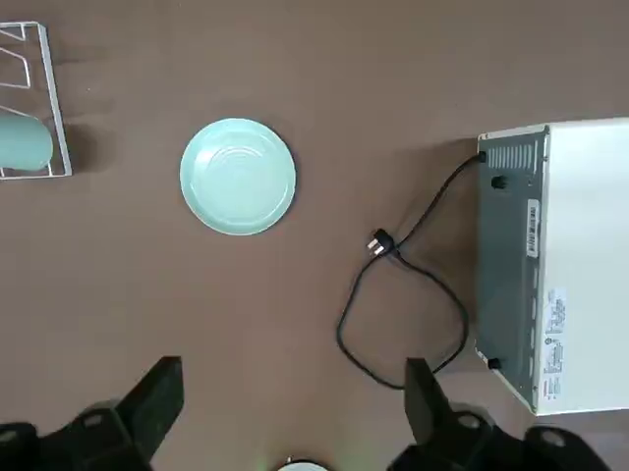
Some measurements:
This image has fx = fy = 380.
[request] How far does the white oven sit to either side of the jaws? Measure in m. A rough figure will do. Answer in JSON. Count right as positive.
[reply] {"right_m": 0.32}
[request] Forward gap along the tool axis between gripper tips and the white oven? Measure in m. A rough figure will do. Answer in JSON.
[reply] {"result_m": 0.29}
